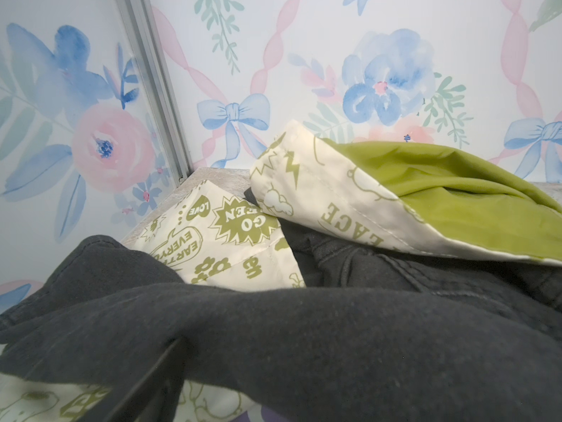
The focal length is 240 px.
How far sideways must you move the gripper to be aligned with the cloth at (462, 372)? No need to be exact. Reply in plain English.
43 millimeters to the right, roughly.
